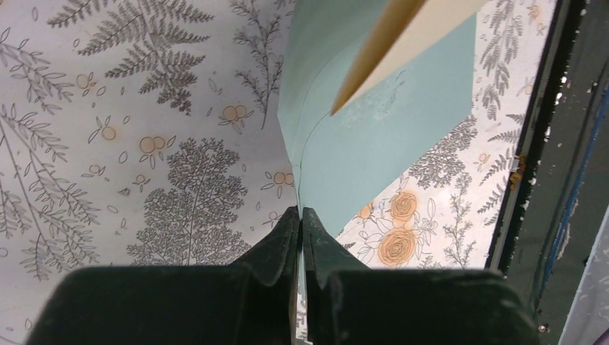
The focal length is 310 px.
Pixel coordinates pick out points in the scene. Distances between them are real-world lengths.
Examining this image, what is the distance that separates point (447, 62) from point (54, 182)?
0.298 meters

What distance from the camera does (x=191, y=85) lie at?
0.677ft

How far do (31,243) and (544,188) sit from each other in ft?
1.484

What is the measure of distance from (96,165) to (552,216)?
0.435 metres

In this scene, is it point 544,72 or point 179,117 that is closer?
point 179,117

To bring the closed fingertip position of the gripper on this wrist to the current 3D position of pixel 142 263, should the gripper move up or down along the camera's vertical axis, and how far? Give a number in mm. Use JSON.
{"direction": "down", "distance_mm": 47}

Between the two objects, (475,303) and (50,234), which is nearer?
(475,303)

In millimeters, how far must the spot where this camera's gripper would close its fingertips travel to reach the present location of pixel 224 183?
102

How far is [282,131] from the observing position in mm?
228

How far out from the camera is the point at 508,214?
32.1cm

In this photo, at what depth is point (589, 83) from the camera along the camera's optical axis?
0.296 metres

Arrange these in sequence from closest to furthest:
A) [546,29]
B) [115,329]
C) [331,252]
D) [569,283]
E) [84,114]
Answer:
1. [115,329]
2. [331,252]
3. [84,114]
4. [546,29]
5. [569,283]

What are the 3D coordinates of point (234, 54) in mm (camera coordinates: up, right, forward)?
(82, -48, 208)

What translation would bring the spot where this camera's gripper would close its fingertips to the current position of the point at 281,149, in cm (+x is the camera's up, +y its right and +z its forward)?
(3.8, -1.6, 8.6)

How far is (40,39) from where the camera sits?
0.587 feet

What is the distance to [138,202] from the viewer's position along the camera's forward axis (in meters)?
0.219

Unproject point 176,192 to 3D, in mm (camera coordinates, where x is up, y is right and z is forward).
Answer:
(-12, -94, 224)

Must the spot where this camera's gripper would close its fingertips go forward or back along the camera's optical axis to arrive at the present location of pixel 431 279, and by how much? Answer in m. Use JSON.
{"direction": "back", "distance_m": 0.116}

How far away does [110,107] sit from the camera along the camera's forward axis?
19.8 cm

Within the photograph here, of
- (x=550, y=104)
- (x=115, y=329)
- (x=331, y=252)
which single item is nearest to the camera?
(x=115, y=329)

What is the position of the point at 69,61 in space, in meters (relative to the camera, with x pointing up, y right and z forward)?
(0.069, -0.144, 0.185)

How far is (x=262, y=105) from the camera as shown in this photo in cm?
22.3

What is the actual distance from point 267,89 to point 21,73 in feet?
0.479

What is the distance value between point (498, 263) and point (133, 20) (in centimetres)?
40.2

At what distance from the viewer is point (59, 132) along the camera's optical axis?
194 millimetres

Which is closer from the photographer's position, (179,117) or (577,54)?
(179,117)

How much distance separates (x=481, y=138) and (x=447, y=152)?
0.038 m
